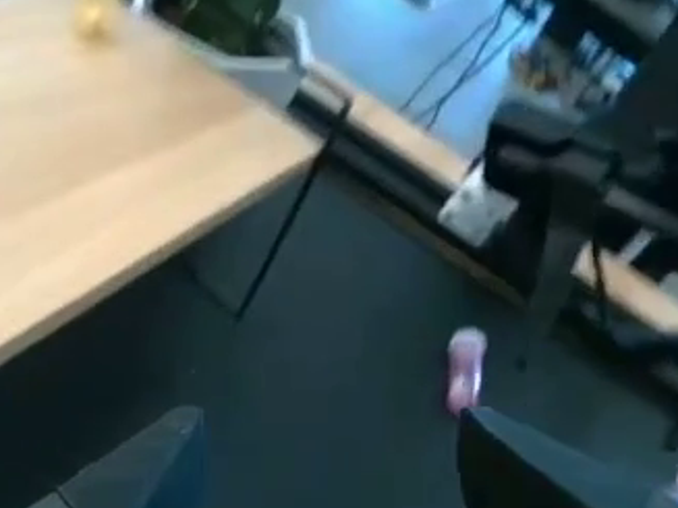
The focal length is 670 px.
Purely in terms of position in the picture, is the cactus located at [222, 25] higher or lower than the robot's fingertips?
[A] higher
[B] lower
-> A
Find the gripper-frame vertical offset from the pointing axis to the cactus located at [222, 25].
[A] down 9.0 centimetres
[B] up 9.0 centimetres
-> B
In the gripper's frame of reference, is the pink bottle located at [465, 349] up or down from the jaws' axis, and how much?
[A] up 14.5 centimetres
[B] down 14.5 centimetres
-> B
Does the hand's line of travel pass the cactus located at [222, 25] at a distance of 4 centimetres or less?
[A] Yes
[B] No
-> B
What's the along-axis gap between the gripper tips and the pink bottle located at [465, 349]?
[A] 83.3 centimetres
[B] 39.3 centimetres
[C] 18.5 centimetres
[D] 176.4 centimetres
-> B
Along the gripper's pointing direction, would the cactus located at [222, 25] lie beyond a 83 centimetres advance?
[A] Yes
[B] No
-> B
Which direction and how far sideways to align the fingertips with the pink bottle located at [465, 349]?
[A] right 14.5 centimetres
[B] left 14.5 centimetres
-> A
